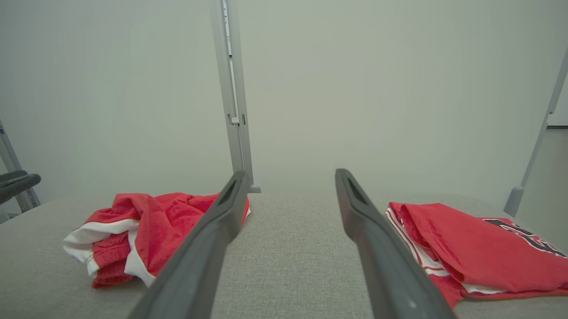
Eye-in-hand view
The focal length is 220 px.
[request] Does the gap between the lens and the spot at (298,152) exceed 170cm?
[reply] No.
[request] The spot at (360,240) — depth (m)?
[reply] 0.077m.
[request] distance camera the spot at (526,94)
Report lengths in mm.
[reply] 619mm.
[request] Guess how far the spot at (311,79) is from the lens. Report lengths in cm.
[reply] 67.3cm.
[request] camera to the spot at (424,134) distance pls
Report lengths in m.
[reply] 0.692m.
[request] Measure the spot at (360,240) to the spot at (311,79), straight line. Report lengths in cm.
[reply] 65.7cm.
